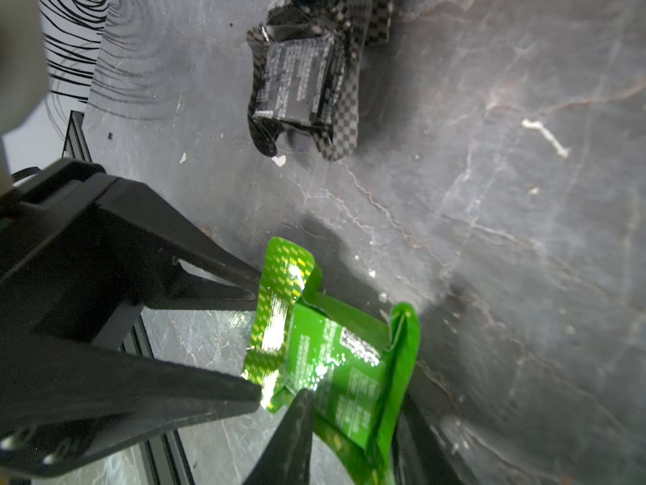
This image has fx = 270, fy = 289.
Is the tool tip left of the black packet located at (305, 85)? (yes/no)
no

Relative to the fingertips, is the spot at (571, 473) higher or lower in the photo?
lower

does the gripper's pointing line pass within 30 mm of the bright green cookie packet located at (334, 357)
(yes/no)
yes

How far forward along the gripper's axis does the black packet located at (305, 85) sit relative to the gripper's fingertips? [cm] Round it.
6 cm

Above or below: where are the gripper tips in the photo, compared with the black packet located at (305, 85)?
below

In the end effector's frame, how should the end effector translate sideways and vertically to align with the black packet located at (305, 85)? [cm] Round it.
left 2 cm, up 9 cm

